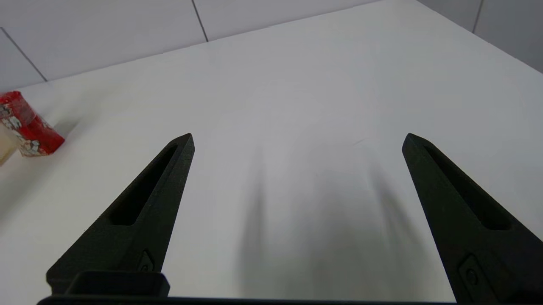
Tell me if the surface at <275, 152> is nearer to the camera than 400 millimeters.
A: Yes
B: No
A
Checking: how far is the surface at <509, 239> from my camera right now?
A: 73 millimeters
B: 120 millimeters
A
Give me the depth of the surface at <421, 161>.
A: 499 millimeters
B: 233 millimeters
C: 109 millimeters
C
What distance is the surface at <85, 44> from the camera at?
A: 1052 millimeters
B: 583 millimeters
B
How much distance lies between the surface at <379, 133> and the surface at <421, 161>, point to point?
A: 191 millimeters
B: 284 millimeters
A
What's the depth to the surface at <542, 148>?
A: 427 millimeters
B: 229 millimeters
B
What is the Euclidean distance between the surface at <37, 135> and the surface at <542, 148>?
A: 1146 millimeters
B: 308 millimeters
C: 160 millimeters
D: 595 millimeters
D
